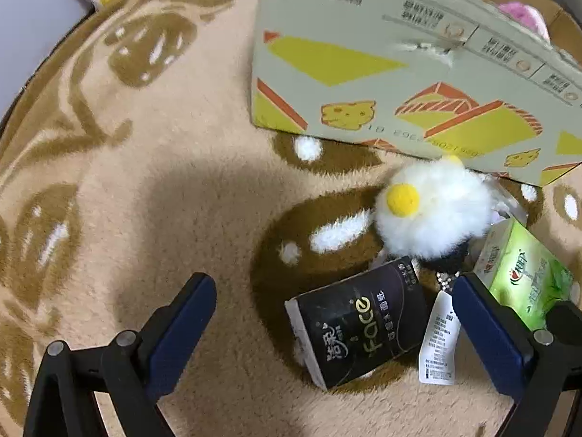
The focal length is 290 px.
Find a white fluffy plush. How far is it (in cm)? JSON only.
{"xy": [434, 210], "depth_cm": 12.9}
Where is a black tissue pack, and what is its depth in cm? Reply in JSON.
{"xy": [363, 324], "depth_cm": 11.9}
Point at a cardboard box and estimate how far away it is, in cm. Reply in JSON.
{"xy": [386, 72], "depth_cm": 11.8}
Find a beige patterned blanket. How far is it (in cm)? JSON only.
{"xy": [149, 191], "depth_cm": 14.0}
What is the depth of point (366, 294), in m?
0.12
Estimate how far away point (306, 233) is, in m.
0.15
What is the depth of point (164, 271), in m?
0.13
